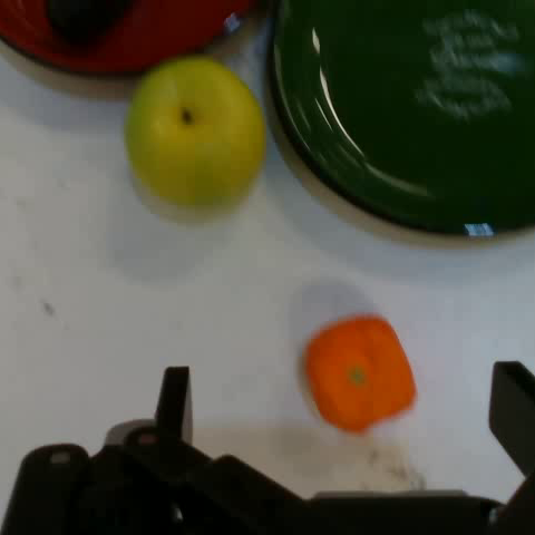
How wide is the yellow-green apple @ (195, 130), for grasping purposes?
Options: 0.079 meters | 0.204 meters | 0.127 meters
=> 0.079 meters
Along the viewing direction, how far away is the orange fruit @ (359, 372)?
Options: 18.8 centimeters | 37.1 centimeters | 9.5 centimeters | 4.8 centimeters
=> 37.1 centimeters
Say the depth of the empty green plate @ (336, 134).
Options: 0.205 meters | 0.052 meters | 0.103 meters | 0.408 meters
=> 0.408 meters
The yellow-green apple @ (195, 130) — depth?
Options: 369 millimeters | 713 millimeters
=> 369 millimeters
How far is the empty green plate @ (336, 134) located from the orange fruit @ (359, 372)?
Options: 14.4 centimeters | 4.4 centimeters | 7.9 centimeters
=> 14.4 centimeters
